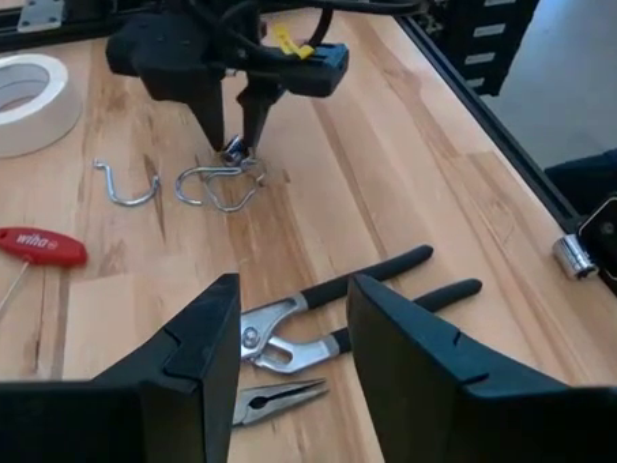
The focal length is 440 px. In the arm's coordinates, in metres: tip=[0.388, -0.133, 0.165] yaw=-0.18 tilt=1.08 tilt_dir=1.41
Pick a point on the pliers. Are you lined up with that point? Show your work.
Pliers: at (326, 293)
Spot straight below the gripper: below the picture
Error right in the picture ≈ 0.023 m
Error up in the picture ≈ 0.101 m
Picture right, in the arm's axes = (cos(yaw), sin(yaw)) = (cos(-0.18), sin(-0.18)) = (0.984, -0.179)
Picture up, in the arm's axes = (-sin(yaw), cos(yaw)) = (0.179, 0.984)
Move = error right × picture right + error up × picture up = 0.023 × (0.984, -0.179) + 0.101 × (0.179, 0.984) = (0.041, 0.095) m
Goal = tip + move = (0.388, -0.133) + (0.041, 0.095) = (0.429, -0.038) m
Distance to move = √(0.041² + 0.095²) = 0.103 m
Lined up (within 0.02 m)? 0.103 ≥ 0.02, so no
